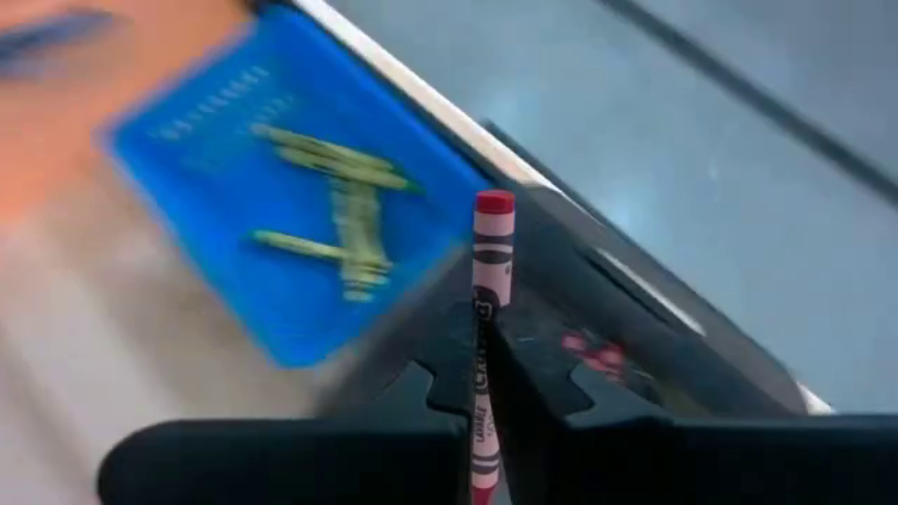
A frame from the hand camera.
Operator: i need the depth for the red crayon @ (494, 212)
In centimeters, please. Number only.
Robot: 10.4
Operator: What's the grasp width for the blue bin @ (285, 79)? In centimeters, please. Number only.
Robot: 11.7
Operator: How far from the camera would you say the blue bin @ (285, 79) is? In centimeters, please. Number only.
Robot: 25.9
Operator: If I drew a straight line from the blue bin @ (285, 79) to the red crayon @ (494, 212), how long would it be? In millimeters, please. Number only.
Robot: 206
